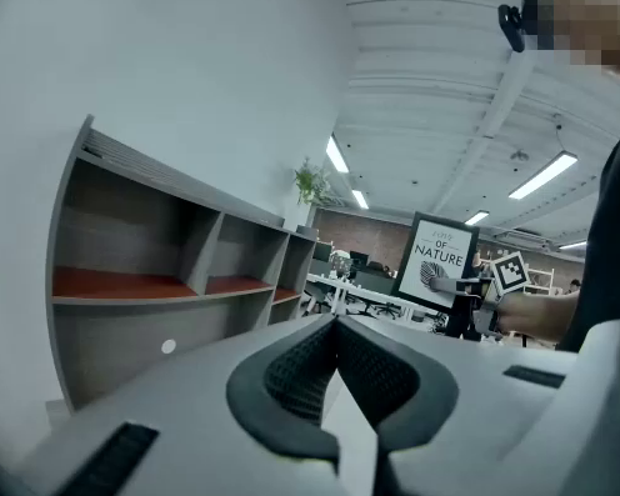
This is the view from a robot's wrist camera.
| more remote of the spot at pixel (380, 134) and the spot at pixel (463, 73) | spot at pixel (380, 134) |
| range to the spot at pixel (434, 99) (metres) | 1.27 |
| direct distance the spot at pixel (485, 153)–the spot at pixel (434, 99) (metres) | 1.09 |
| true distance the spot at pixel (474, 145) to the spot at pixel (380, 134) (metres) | 1.20 |
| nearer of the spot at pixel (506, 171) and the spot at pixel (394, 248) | spot at pixel (506, 171) |
